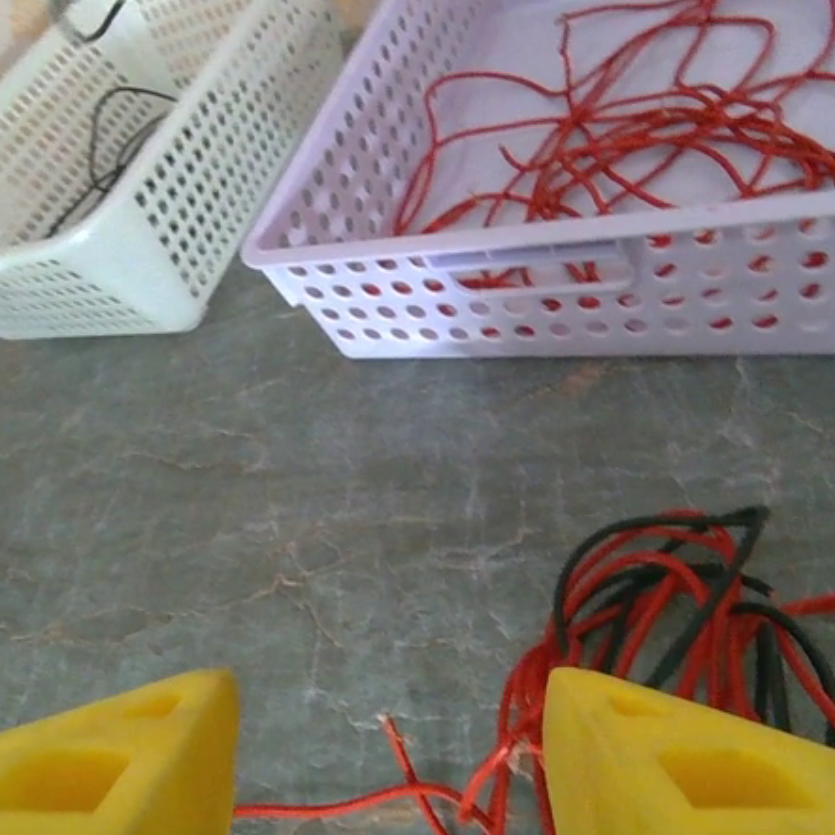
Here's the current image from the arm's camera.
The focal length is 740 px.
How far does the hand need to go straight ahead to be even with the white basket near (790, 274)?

163 millimeters

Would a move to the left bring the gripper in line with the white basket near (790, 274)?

no

